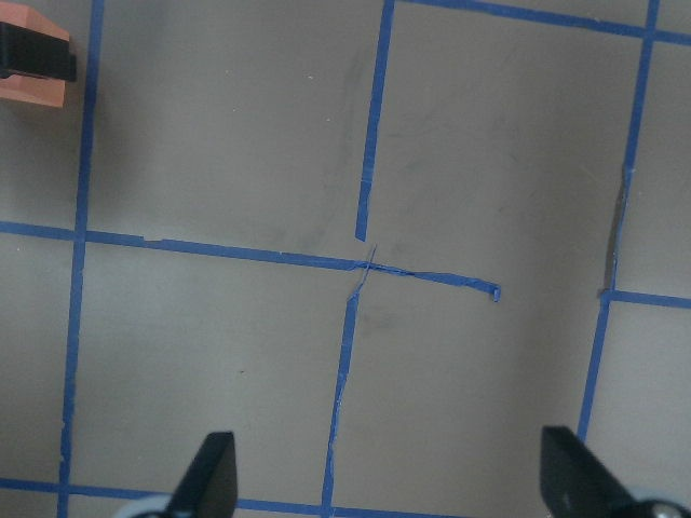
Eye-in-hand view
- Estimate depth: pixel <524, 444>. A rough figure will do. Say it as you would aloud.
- Four hundred eighty-seven millimetres.
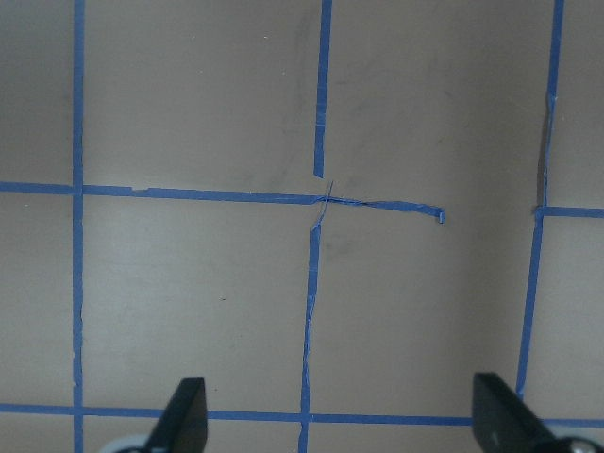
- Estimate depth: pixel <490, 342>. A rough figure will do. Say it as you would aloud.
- Four hundred eighty-two millimetres.
